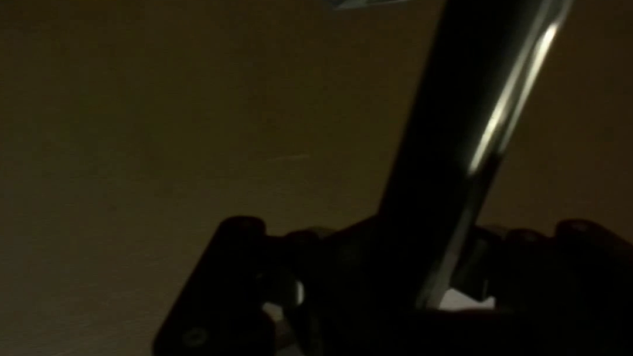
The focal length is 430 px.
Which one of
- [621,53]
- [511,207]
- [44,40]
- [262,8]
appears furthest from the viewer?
[621,53]

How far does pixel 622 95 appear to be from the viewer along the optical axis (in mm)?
818

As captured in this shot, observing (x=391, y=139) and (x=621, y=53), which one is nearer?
(x=391, y=139)

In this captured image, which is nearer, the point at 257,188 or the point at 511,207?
the point at 257,188

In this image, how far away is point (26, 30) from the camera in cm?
43.0

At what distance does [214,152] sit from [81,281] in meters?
0.200

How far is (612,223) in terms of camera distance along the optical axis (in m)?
0.825

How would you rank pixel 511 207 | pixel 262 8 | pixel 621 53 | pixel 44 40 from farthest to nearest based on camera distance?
pixel 621 53
pixel 511 207
pixel 262 8
pixel 44 40

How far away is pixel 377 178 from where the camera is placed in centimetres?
61.2

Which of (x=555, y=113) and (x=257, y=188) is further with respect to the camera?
(x=555, y=113)

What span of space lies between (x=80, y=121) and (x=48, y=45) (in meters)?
0.081

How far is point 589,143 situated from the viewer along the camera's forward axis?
2.573 feet

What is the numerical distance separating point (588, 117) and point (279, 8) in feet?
1.971

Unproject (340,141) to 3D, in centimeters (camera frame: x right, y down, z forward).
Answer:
(3.3, -5.0, 58.6)

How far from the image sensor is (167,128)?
1.616 feet

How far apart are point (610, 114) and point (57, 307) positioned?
931 mm

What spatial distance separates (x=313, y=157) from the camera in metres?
0.571

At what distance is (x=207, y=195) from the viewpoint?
517mm

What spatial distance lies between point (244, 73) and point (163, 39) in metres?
0.099

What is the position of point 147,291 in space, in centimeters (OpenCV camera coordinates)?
(-19.2, 12.9, 49.3)

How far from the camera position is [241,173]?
0.533 m

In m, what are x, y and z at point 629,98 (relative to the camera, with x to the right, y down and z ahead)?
(0.605, -0.154, 0.827)

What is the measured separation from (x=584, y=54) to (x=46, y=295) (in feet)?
2.926
